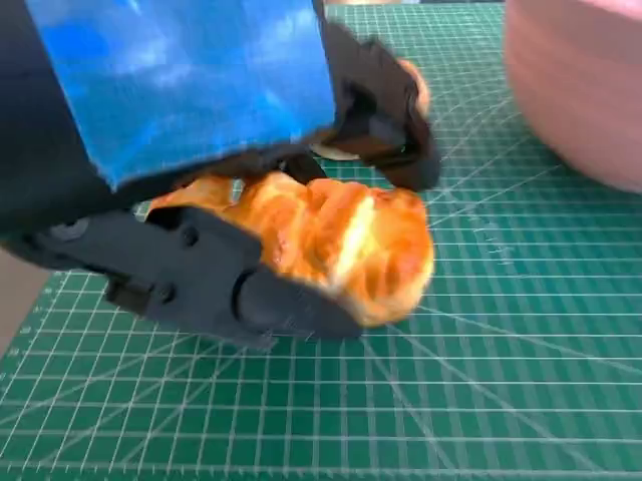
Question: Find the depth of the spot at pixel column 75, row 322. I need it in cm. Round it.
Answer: 16

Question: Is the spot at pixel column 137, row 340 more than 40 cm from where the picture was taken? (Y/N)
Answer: N

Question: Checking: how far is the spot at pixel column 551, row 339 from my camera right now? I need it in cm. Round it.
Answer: 15

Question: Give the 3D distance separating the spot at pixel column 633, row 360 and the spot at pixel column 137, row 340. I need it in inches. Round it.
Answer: 7

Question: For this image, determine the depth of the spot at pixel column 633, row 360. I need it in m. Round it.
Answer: 0.14

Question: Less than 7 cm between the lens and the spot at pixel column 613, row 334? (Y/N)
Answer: N

